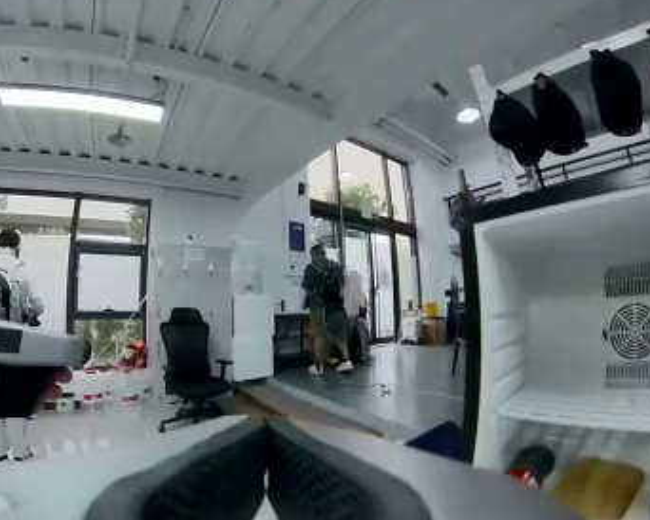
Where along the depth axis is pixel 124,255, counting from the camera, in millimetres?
It's 3019 mm away.
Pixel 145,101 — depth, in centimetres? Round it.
I'd estimate 158 cm.
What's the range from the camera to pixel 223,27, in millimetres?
1516 mm from the camera.
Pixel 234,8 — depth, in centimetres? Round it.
139 cm or so.
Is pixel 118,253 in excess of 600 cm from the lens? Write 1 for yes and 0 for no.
0
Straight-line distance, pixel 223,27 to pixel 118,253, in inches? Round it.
About 111 in, straight-line.
